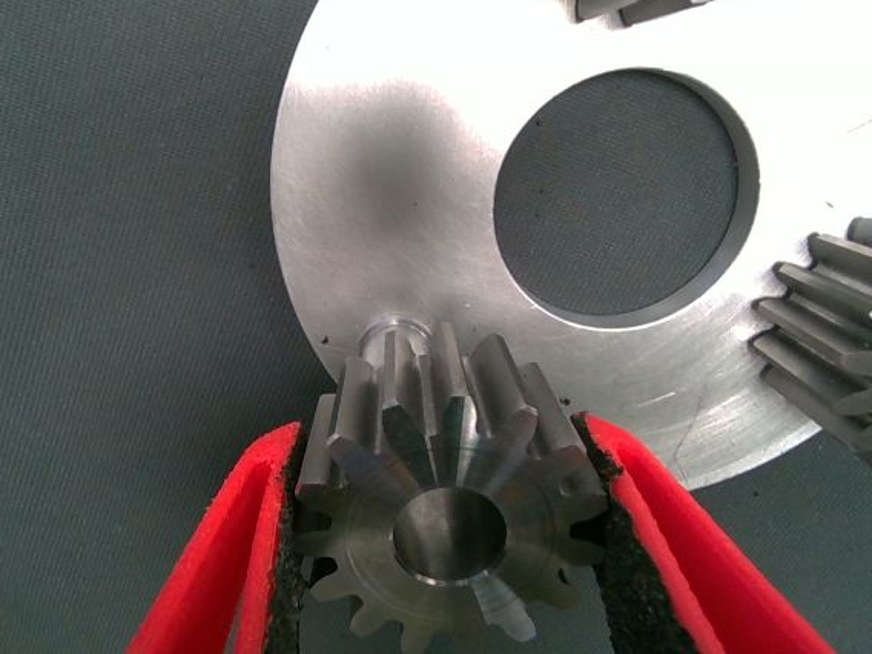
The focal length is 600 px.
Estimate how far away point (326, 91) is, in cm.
10.3
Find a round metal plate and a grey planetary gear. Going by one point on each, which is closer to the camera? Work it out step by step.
Round metal plate: at (430, 54), depth ~ 10.1 cm
Grey planetary gear: at (450, 476), depth ~ 7.7 cm
Comparison: 7.7 < 10.1
Closer: grey planetary gear
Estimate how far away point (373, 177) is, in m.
0.108
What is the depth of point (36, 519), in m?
0.141
